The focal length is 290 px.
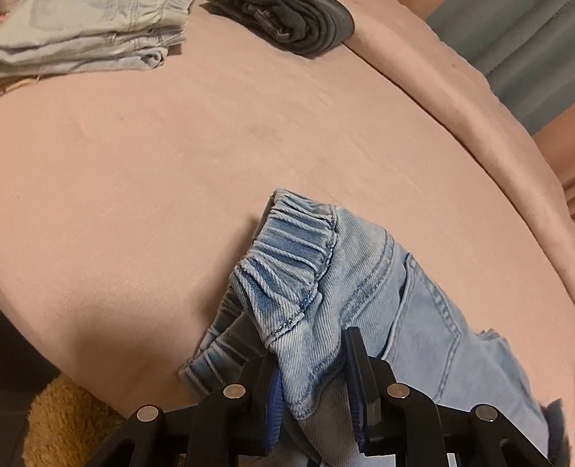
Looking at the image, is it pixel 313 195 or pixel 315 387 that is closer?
pixel 315 387

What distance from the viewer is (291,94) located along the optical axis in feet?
1.02

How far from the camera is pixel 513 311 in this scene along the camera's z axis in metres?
0.33

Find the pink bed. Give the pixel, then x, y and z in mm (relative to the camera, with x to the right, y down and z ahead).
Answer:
(130,148), at (-113, -62, 184)

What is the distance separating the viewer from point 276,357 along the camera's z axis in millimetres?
95

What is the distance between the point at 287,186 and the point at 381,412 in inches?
7.41

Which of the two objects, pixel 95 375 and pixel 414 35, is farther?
pixel 414 35

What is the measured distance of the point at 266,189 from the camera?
8.63 inches

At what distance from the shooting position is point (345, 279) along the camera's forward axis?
0.12 meters

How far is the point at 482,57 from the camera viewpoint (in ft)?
2.98

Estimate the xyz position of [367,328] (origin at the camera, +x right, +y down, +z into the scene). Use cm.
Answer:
(3.5, 4.2, 12.1)

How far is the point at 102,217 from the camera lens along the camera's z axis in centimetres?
15.2

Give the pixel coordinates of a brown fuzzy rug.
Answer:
(65, 433)

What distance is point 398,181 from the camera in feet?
1.05

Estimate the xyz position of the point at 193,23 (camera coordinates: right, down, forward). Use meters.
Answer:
(-0.138, -0.292, 0.317)

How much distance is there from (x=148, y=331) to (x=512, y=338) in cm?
41.8

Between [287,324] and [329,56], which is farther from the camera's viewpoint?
[329,56]

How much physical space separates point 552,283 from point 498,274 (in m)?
0.40

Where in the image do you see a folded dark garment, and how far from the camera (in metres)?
(287, 11), 0.334 metres

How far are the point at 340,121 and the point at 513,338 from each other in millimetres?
370
